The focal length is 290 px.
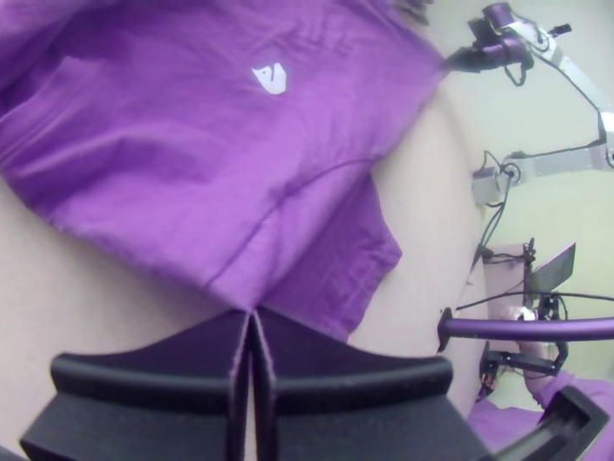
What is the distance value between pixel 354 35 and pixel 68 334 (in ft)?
1.447

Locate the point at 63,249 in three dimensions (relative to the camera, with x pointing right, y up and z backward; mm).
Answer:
(-130, -10, -119)

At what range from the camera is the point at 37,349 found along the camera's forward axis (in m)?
0.099

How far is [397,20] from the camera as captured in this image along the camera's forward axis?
0.467 metres

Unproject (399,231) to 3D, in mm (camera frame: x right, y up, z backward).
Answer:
(106, -1, -325)

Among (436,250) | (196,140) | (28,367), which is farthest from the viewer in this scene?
(436,250)

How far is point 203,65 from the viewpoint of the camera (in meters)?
0.183

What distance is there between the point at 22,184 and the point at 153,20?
149 millimetres

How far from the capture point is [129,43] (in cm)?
14.3

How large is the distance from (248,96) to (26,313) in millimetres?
212

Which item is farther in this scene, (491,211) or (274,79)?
(491,211)

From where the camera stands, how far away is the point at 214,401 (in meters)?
0.036

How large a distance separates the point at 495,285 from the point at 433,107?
0.722 metres

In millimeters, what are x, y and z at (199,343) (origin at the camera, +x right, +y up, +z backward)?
(-24, -27, -62)

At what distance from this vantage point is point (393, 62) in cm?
39.7

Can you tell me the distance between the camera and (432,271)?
378 mm

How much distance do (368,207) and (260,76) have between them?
15.4 cm

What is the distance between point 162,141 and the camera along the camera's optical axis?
0.156 metres

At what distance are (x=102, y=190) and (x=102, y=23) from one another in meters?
0.120

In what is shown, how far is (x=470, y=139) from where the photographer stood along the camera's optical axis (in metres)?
0.634

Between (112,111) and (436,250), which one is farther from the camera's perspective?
(436,250)

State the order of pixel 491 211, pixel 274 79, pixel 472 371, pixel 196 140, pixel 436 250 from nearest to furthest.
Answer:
pixel 196 140 < pixel 274 79 < pixel 436 250 < pixel 472 371 < pixel 491 211

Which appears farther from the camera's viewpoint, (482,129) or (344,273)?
(482,129)
